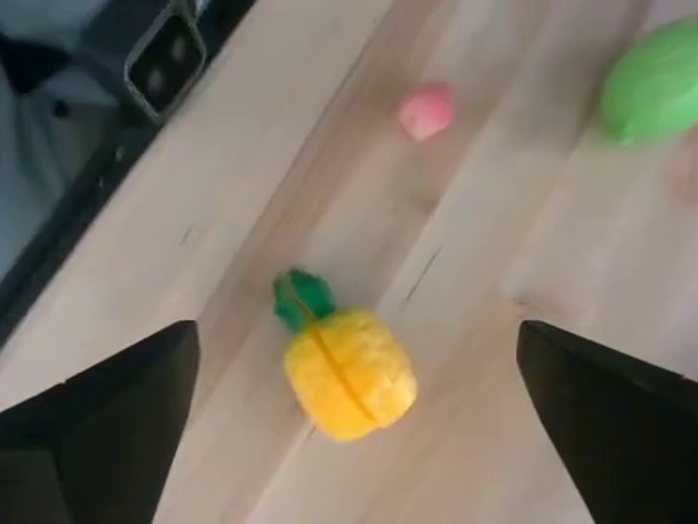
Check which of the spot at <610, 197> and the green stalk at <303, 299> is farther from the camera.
the spot at <610, 197>
